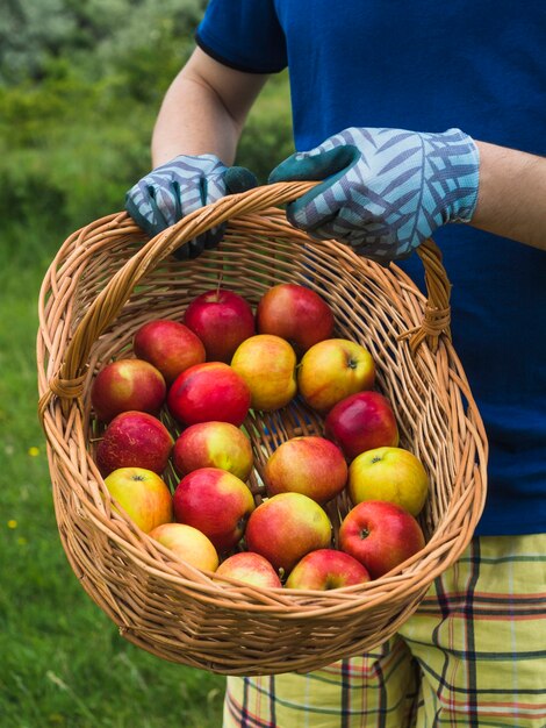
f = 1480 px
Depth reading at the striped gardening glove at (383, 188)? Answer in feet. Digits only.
4.0

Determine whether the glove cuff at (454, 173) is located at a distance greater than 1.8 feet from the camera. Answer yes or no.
Yes.

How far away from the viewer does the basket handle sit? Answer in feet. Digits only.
4.2

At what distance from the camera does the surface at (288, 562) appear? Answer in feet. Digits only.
4.3

